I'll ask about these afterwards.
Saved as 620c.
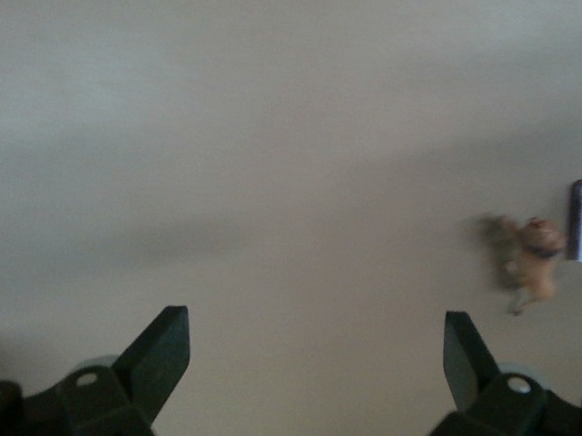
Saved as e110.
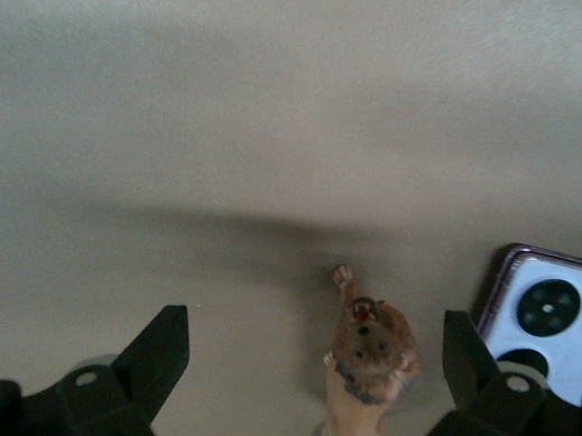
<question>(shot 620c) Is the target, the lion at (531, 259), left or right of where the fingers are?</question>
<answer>right</answer>
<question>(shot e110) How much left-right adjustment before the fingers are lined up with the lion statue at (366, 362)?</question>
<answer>0.018 m right</answer>
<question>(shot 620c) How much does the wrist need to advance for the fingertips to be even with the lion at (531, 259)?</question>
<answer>0.236 m</answer>
